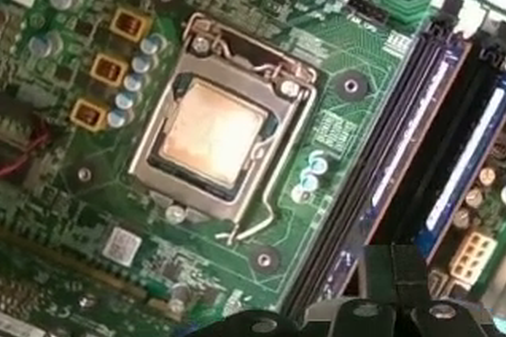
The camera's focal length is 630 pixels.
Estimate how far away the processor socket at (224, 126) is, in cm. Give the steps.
Physical span ≈ 6.6 cm
Edge pixels: (192, 207), (259, 42)
Span in the image = √((259 − 192)² + (207 − 42)²) = 178 px
Depth = focal length × physical span / span in the image = 630 × 6.6 / 178 = 23.4 cm
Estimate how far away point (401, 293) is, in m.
0.134
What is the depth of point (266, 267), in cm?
24.1
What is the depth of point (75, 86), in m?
0.232
